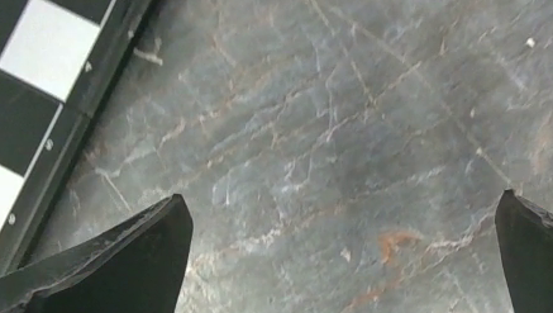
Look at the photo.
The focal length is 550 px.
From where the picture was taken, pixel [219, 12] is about 10.1 in away.
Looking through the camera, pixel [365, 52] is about 9.5 in away.
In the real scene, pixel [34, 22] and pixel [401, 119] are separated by 6.5 in, point to point.
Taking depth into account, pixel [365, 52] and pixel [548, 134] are 3.5 in apart.
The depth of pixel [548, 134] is 8.7 in.
